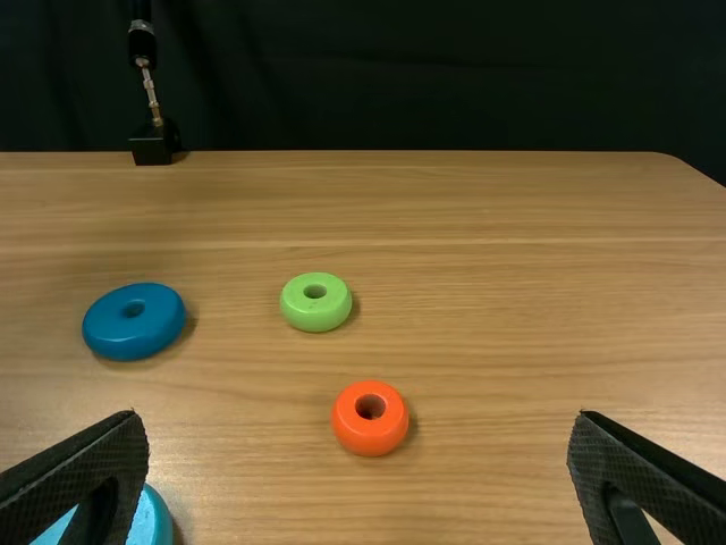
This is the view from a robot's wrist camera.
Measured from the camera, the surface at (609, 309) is 0.343 m away.
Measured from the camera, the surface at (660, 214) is 0.468 m away.
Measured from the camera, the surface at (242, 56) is 0.647 m away.
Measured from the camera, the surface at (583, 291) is 0.362 m away.
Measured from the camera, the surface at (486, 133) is 0.691 m away.
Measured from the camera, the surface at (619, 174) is 0.548 m away.
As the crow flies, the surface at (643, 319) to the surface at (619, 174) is 0.290 m.
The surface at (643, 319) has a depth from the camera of 0.334 m.
